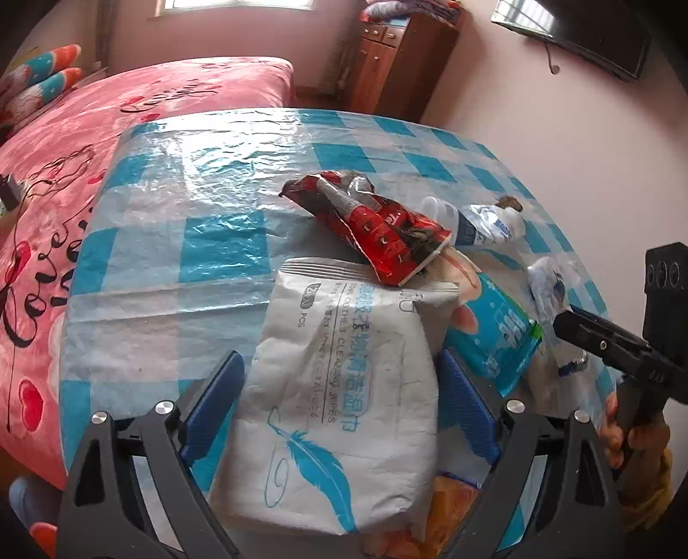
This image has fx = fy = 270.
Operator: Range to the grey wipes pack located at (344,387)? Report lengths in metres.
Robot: 0.087 metres
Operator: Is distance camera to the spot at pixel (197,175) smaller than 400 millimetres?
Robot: yes
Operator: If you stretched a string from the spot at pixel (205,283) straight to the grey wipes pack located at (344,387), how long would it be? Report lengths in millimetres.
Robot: 99 millimetres
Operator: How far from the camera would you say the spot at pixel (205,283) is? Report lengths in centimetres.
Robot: 13.6 centimetres
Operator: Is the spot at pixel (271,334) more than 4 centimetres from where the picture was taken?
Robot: yes
